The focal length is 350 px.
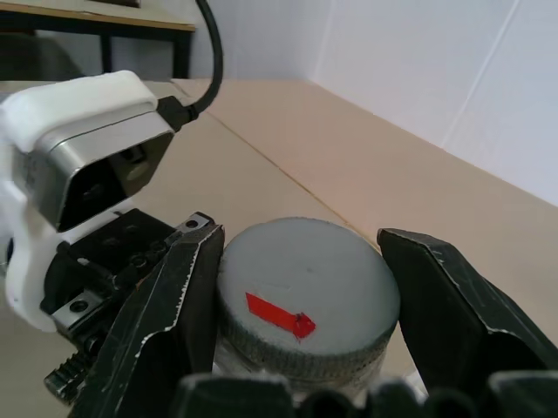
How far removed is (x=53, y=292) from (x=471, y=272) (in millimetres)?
141

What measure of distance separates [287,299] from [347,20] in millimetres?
829

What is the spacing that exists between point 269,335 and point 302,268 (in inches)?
0.82

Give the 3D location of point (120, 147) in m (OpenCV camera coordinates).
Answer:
(-0.045, -0.018, 0.102)

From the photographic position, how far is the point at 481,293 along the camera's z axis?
0.063 meters

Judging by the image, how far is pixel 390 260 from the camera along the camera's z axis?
0.311ft

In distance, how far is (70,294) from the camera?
0.128m

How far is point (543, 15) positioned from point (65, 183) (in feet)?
2.248

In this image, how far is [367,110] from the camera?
782mm

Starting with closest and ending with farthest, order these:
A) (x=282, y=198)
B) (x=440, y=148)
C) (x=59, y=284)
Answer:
(x=59, y=284) → (x=282, y=198) → (x=440, y=148)

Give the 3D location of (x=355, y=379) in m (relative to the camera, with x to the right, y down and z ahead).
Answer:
(0.019, 0.039, 0.078)

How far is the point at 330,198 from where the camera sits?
1.425ft

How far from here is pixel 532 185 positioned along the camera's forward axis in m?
0.576

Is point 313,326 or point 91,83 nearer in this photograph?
point 313,326

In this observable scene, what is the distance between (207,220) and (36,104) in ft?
0.313

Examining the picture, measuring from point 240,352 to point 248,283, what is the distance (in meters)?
0.016

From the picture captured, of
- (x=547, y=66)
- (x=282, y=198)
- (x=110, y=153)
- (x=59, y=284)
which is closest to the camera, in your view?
(x=110, y=153)

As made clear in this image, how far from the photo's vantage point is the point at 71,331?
0.117 m

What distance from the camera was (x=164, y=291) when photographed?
65 mm

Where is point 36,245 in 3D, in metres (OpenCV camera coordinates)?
(-0.087, 0.013, 0.125)

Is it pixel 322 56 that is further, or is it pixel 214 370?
pixel 322 56

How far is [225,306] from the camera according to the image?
79mm

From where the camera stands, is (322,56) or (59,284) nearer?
(59,284)
